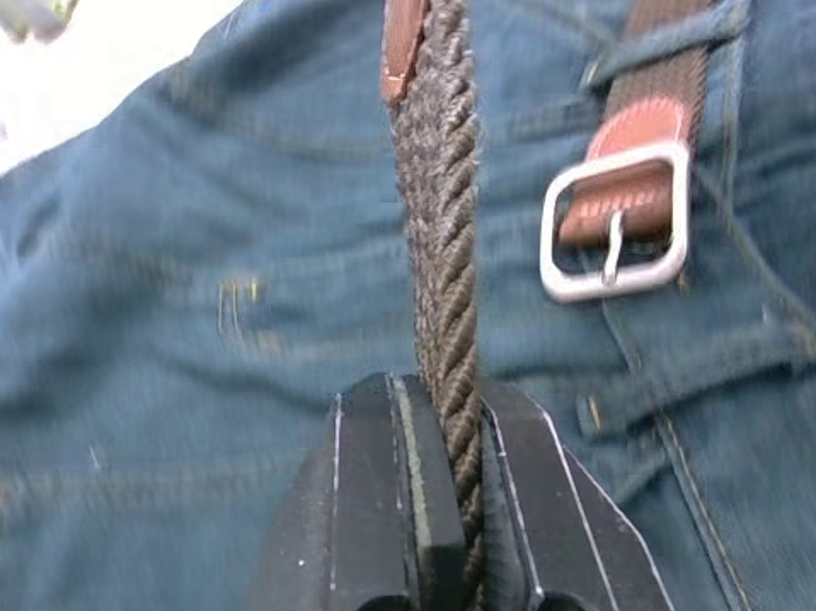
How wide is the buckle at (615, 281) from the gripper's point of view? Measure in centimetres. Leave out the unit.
4.1

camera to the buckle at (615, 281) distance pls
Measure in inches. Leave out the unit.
7.0

